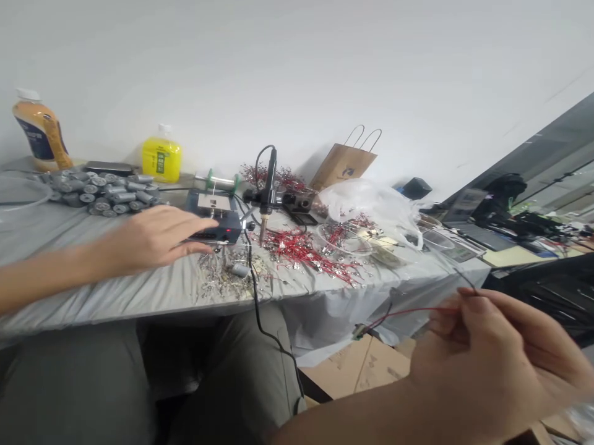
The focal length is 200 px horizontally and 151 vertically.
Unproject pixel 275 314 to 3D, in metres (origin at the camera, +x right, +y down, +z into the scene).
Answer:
(-0.053, 0.290, 0.465)

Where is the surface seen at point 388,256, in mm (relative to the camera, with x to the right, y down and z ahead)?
(236, 122, 586)

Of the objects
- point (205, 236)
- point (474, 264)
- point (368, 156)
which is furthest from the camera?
point (474, 264)

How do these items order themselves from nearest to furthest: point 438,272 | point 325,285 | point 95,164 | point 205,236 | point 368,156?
point 205,236 < point 325,285 < point 95,164 < point 438,272 < point 368,156

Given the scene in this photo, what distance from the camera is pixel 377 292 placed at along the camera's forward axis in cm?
50.9

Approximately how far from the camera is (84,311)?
0.634 feet

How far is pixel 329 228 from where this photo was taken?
547mm

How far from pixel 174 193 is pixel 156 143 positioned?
0.173 metres

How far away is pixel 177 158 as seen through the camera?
488 mm

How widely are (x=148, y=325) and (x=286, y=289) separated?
0.818 metres

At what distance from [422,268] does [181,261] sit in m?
0.654

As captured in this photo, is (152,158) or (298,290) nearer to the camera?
(298,290)

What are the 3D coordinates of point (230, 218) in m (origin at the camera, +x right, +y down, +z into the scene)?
(-0.135, -0.010, 0.379)

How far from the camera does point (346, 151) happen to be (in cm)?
71.4

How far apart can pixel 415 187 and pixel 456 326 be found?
1.074 m

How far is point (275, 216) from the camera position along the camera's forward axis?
59.5cm

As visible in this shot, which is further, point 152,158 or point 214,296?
point 152,158

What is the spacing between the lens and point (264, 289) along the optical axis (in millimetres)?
340

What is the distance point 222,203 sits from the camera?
14.90 inches

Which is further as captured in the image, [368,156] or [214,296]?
[368,156]

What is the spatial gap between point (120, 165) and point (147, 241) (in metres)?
0.517

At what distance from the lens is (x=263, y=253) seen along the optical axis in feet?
1.379

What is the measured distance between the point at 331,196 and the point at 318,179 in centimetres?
24.3
